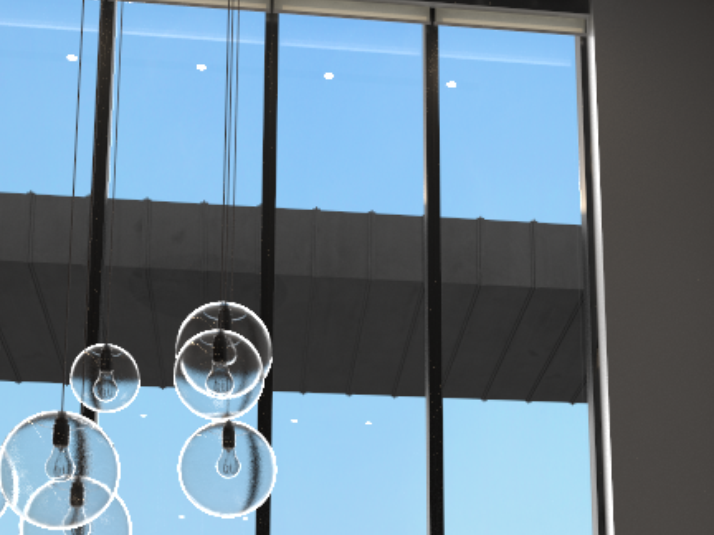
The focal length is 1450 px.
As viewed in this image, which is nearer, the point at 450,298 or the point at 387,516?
the point at 387,516

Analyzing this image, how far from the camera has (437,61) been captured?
8.18m

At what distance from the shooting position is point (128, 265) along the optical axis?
765 centimetres

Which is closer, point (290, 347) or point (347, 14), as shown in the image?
point (290, 347)

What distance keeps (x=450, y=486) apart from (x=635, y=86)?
2.41 m

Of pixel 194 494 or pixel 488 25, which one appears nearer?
pixel 194 494

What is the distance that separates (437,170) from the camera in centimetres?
791

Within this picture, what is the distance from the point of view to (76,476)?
9.35 feet

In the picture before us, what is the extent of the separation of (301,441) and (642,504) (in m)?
1.74

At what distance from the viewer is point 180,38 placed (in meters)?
8.23

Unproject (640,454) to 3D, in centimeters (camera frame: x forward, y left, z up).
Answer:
(714, -141, -91)

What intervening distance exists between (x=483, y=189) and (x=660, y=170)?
942mm

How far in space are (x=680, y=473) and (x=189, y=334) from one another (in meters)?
4.36

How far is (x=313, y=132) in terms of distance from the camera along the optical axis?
806cm

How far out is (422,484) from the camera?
726 centimetres

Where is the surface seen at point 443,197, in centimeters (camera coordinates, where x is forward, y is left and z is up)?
(796, -47, 36)

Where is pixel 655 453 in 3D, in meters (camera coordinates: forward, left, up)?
(7.15, -1.49, -0.91)

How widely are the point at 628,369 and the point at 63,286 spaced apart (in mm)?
2885

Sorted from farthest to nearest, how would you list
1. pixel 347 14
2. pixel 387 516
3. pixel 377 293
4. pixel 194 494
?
pixel 347 14 → pixel 377 293 → pixel 387 516 → pixel 194 494

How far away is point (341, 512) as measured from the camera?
7.16 metres

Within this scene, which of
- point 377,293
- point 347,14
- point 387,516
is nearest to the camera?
point 387,516

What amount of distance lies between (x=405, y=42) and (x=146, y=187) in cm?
166

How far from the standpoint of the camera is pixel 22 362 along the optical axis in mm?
7375
